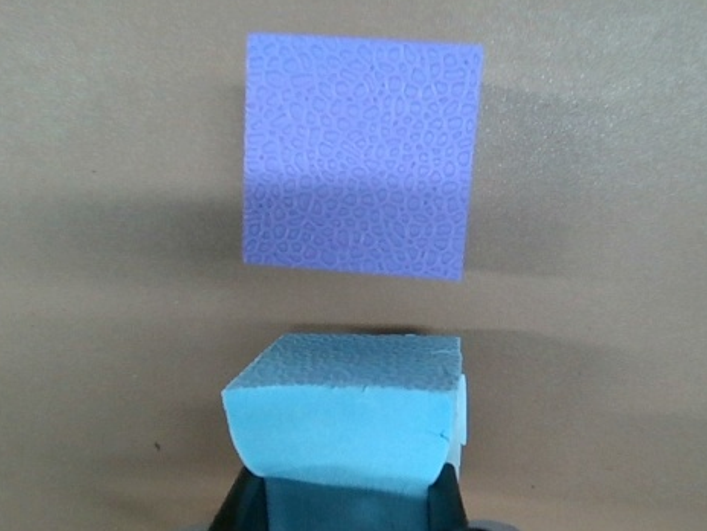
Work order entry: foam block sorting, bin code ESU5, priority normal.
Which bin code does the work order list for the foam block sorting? The work order lists bin code ESU5.
Ranking the purple block at (363, 153) and the surface at (567, 148) by distance from the camera, which comes out farther? surface at (567, 148)
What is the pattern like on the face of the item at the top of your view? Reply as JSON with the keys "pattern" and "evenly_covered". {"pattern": "irregular, rounded pebble-like cells", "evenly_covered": true}
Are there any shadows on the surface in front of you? Yes, there are.
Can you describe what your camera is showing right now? I see a plain brownish surface with a square, purple-blue foam-like block lying on it. Closer to me, a light blue block sits between the dark fingers of my gripper. Soft shadows fall across the surface.
